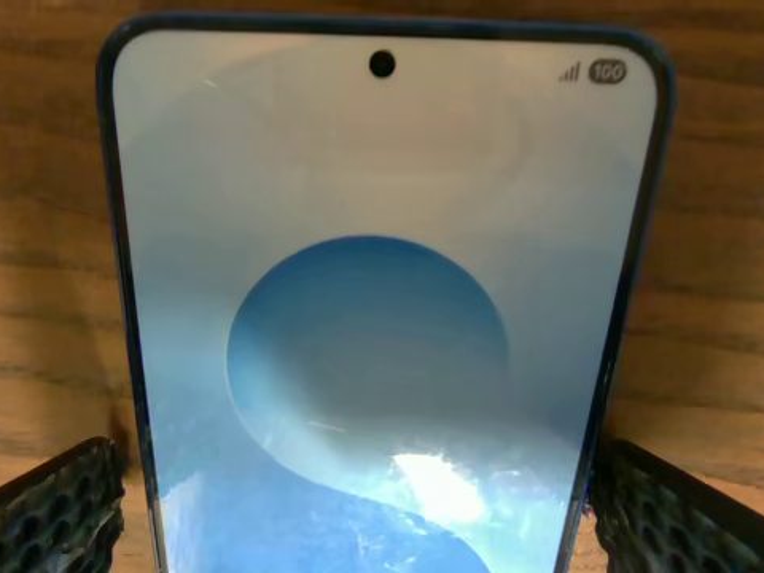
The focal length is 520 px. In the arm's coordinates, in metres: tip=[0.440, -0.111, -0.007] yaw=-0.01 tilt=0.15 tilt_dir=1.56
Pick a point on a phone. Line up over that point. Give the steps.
Phone: at (382, 174)
Spot straight below the gripper: (347, 470)
Gap right in the picture ~ 0.004 m
Gap up in the picture ~ 0.054 m
Picture right, in the arm's axes = (cos(yaw), sin(yaw)) = (cos(-0.01), sin(-0.01)) = (1.000, -0.010)
Picture up, in the arm's axes = (-sin(yaw), cos(yaw)) = (0.010, 1.000)
Move = gap right * picture right + gap up * picture up = 0.004 * (1.000, -0.010) + 0.054 * (0.010, 1.000) = (0.005, 0.054) m
Target = tip + move = (0.440, -0.111) + (0.005, 0.054) = (0.445, -0.057) m
Length of the move = sqrt(0.005**2 + 0.054**2) = 0.054 m
Lined up before the move (within 0.02 m)? 0.054 >= 0.02, so no
